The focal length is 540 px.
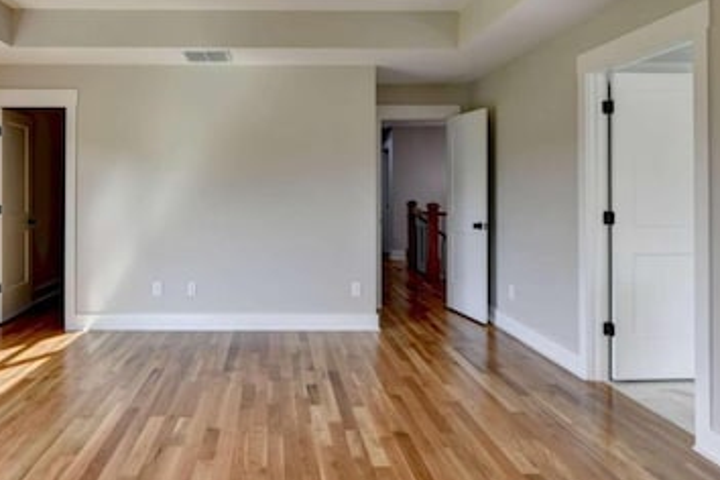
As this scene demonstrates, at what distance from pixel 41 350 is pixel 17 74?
97.1 inches

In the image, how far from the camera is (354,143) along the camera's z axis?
489 centimetres

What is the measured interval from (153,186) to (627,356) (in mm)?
3854

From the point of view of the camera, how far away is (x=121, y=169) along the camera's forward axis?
4.62m

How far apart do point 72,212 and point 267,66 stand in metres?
2.21

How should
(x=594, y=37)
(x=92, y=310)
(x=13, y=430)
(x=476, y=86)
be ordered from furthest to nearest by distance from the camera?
(x=476, y=86) > (x=92, y=310) > (x=594, y=37) > (x=13, y=430)

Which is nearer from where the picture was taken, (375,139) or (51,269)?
(375,139)

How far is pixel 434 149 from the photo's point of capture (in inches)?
386

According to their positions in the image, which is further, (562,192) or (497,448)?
(562,192)

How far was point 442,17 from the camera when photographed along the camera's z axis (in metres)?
4.34

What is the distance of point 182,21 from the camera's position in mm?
4021

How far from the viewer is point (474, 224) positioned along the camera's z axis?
18.0ft

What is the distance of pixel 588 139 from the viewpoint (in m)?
3.88

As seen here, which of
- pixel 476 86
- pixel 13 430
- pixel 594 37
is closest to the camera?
pixel 13 430

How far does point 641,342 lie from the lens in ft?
13.4

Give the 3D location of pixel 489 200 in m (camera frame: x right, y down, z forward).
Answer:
(1.19, -0.42, 5.44)

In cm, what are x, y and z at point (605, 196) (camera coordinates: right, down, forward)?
(159, -33, 390)

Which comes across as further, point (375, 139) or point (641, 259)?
point (375, 139)

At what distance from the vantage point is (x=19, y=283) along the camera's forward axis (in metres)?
5.19

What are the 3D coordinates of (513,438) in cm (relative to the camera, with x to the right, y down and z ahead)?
(75, 99, 311)

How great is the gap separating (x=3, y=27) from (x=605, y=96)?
14.4ft

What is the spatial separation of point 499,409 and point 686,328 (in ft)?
5.10

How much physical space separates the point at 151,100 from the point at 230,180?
3.36 ft
